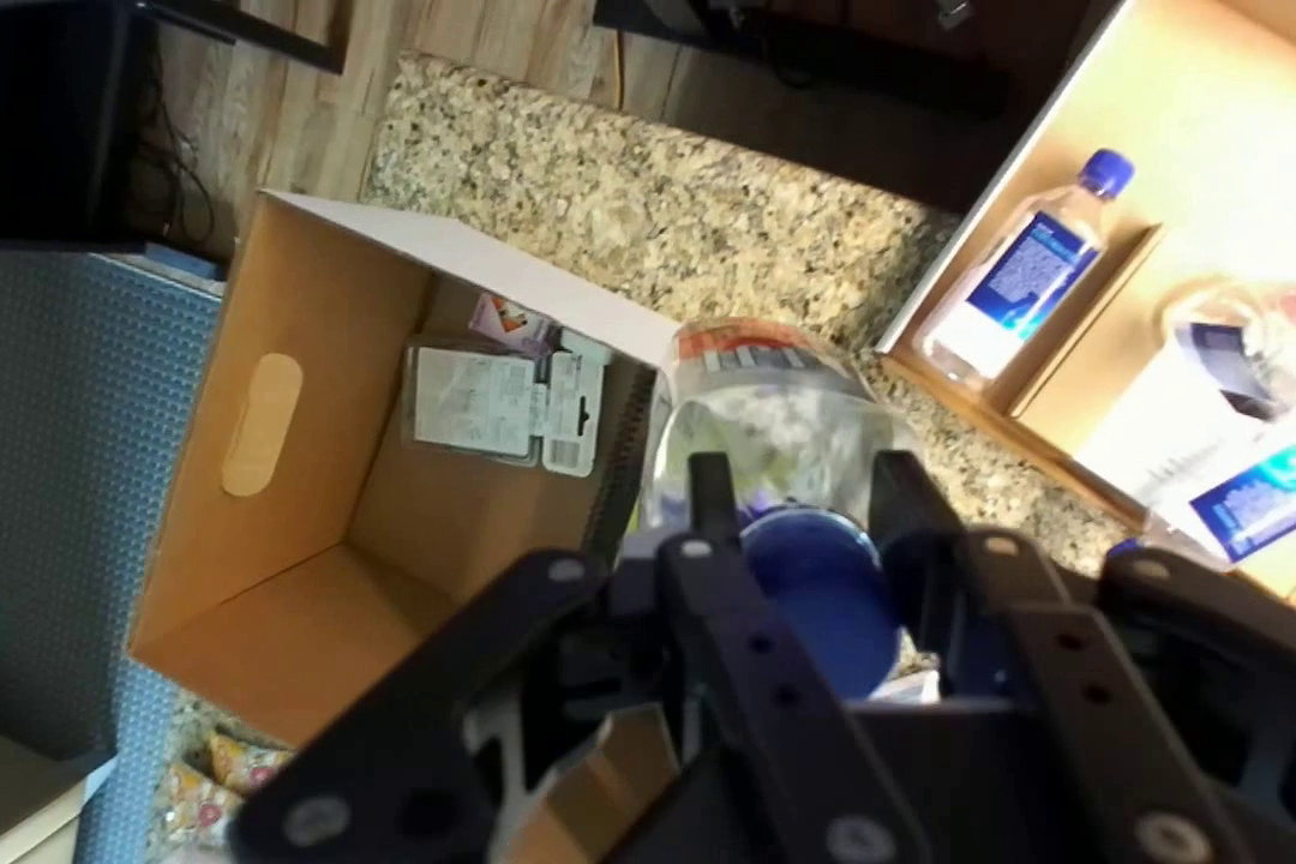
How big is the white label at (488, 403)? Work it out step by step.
Real span: about 10.2 cm
Opposite edges: (415, 396), (531, 408)
Apparent span = sqrt((531 - 415)^2 + (408 - 396)^2) = 117 px
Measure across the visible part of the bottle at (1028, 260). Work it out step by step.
Real span: about 6.0 cm
Opposite edges: (997, 235), (1067, 292)
Apparent span = sqrt((1067 - 997)^2 + (292 - 235)^2) = 90 px
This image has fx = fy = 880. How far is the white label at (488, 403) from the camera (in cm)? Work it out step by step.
Depth = focal length * real span / apparent span = 880 * 10.2 / 117 = 76.7 cm
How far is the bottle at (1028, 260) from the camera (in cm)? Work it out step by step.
Depth = focal length * real span / apparent span = 880 * 6.0 / 90 = 58.7 cm
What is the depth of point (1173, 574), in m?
0.12
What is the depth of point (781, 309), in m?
0.69
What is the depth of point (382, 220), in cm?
55.9
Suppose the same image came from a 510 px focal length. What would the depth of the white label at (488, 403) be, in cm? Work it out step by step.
Depth = focal length * real span / apparent span = 510 * 10.2 / 117 = 44.5 cm
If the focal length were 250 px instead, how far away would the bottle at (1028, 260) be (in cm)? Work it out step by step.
Depth = focal length * real span / apparent span = 250 * 6.0 / 90 = 16.7 cm
